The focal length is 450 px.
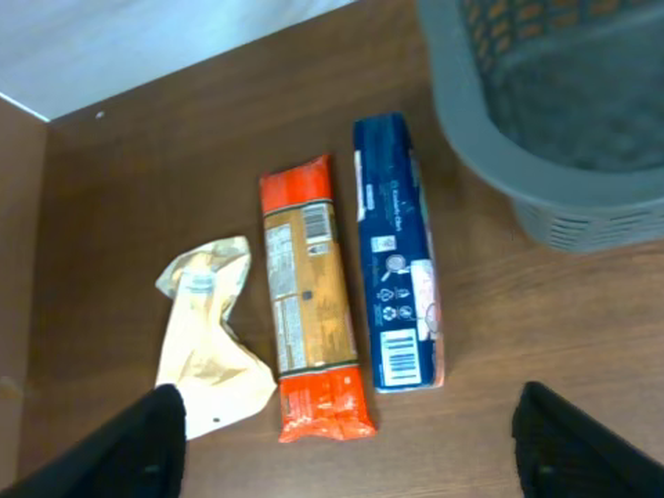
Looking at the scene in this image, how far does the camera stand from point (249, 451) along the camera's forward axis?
0.489m

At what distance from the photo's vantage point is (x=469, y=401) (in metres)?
0.417

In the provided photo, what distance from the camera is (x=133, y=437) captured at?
7.6 cm

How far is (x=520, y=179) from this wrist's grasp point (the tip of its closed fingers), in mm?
124

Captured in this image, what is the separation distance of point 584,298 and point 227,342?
1.205 ft

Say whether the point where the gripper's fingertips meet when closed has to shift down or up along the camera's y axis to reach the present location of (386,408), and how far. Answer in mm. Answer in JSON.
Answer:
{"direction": "down", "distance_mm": 126}

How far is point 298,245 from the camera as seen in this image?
49.9 cm

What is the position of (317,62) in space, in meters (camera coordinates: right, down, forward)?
(-0.018, -0.245, 0.593)

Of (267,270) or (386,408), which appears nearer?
(386,408)

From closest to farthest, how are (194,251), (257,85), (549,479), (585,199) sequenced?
1. (549,479)
2. (585,199)
3. (194,251)
4. (257,85)

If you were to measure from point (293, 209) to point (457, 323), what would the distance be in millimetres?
217

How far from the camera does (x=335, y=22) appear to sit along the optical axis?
60.0 centimetres

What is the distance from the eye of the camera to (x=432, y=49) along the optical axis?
0.684 feet

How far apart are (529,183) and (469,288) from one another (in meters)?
0.283

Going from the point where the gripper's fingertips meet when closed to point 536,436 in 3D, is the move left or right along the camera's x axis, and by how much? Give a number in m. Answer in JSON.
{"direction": "right", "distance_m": 0.032}

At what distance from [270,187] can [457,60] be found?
1.163 feet

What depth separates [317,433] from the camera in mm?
451

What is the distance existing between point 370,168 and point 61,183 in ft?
1.748

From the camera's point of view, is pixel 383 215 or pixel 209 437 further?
pixel 209 437

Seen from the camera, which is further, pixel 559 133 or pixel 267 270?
pixel 267 270

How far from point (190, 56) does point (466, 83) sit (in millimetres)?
578

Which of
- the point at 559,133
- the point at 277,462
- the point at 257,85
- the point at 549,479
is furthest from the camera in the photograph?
the point at 257,85

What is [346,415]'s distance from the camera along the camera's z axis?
1.430 feet

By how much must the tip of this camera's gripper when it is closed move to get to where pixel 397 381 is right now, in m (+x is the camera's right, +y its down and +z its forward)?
(0.049, 0.077, 0.280)

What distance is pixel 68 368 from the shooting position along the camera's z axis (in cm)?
61.7

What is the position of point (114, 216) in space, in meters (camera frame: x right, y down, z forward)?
(-0.306, -0.046, 0.659)

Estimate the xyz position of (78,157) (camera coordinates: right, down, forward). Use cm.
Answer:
(-39.0, -14.2, 72.2)
